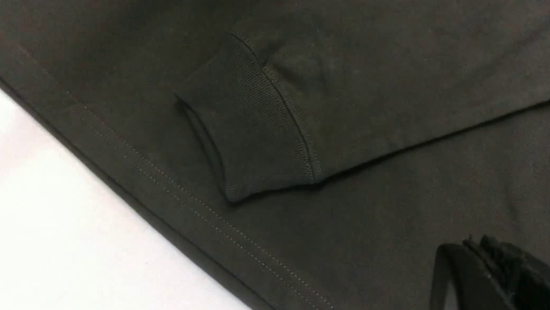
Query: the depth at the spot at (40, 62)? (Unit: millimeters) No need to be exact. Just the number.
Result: 311
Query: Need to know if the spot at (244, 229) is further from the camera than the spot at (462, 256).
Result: Yes
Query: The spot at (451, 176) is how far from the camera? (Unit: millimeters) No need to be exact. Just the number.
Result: 280
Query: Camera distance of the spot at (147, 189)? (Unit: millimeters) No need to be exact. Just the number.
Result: 290
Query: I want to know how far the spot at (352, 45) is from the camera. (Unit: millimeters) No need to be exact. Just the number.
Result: 298
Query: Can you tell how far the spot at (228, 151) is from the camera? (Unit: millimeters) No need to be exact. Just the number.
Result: 286
